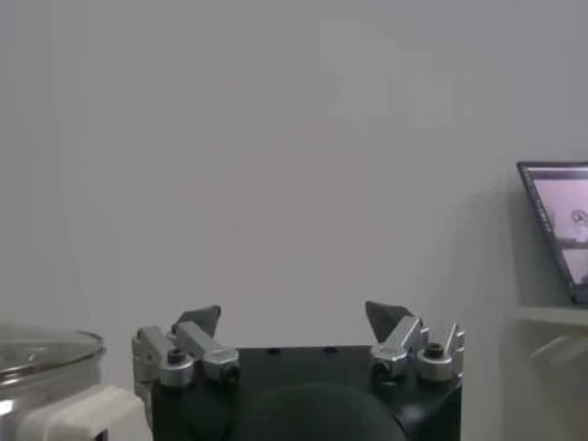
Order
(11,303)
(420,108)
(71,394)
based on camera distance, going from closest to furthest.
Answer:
1. (71,394)
2. (11,303)
3. (420,108)

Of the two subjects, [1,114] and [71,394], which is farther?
[1,114]

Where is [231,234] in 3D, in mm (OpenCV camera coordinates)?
(-100, 22, 631)

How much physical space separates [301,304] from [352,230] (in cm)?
14.6

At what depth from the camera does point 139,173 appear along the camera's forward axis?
0.64 meters

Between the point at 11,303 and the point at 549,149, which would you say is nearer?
the point at 11,303

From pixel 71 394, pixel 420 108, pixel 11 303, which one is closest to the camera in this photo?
pixel 71 394

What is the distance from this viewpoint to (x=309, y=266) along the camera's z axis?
0.63 metres

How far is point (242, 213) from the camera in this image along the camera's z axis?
636 mm

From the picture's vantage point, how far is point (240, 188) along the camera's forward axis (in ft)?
2.10

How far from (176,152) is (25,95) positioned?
26.5 cm

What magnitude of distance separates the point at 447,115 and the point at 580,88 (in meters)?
0.27

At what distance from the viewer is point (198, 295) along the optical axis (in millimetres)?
618

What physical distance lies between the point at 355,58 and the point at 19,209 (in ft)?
1.99

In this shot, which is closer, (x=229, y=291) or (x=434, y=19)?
(x=229, y=291)

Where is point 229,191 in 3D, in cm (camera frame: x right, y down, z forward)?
(-10.5, -4.7, 64.0)

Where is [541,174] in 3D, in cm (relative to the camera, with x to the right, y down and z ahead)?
(41.5, -7.7, 66.7)

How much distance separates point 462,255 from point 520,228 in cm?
11.7

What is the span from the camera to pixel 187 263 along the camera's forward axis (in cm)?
62.5

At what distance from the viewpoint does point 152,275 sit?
0.61 meters

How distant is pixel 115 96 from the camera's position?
637mm

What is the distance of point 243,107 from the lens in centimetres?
65.6

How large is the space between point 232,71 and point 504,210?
1.702 ft
